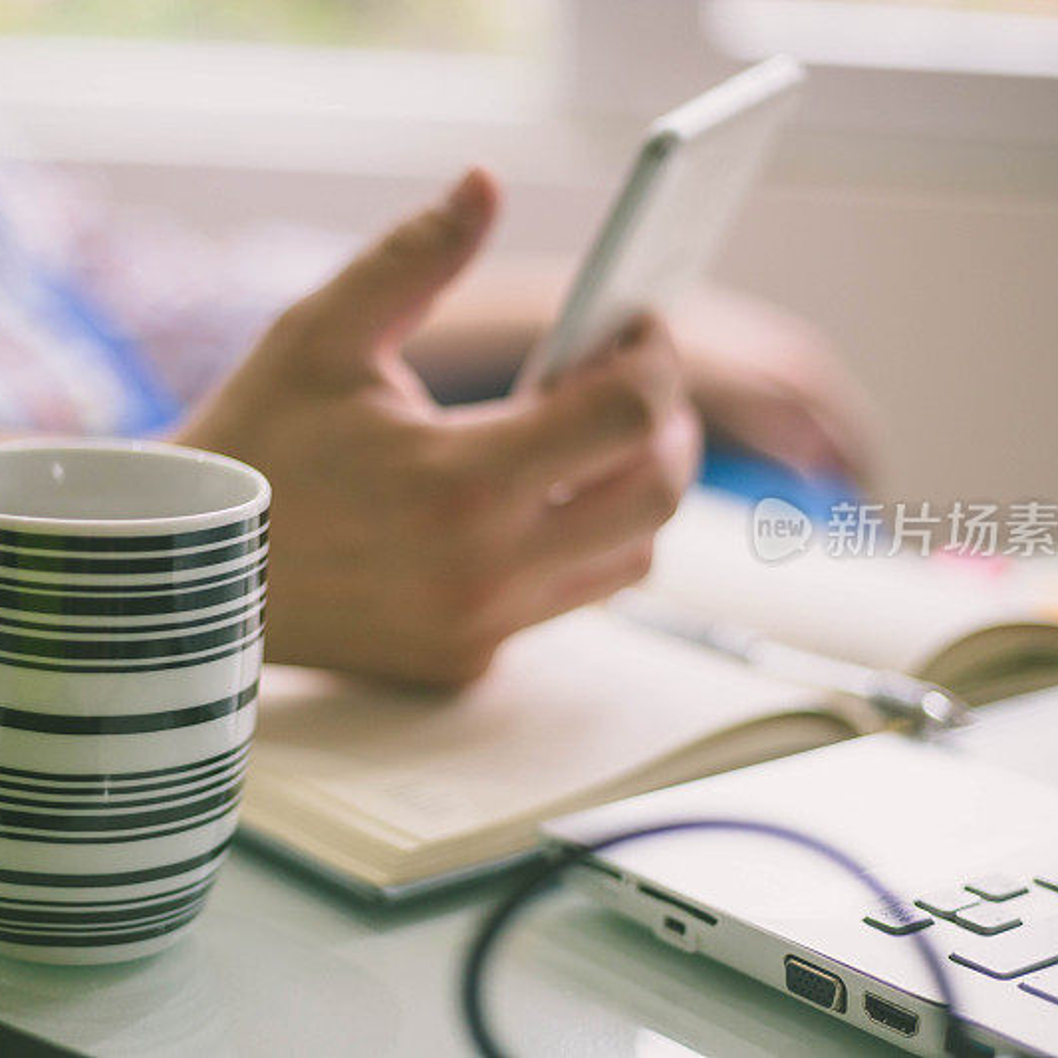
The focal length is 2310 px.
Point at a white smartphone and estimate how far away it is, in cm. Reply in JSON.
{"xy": [667, 211], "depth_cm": 63.7}
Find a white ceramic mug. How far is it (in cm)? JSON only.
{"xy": [68, 679], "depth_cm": 47.1}
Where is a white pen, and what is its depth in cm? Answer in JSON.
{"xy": [800, 663], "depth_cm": 66.3}
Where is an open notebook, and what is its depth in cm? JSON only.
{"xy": [626, 703], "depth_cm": 62.7}
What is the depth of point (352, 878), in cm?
53.2
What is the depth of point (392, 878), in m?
0.53
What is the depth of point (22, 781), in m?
0.48
